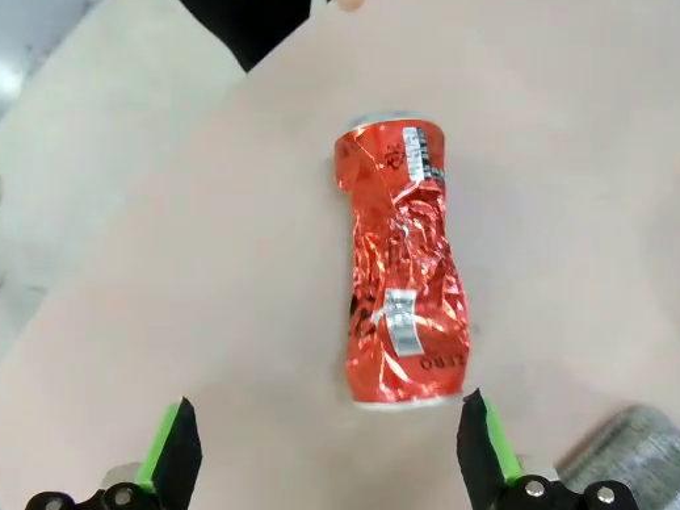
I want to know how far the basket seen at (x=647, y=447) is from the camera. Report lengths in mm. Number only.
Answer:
168
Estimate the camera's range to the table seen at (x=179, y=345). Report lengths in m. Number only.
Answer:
0.25
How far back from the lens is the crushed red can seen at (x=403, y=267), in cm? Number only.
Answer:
20
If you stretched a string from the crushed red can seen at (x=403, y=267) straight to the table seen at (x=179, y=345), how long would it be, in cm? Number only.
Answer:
13
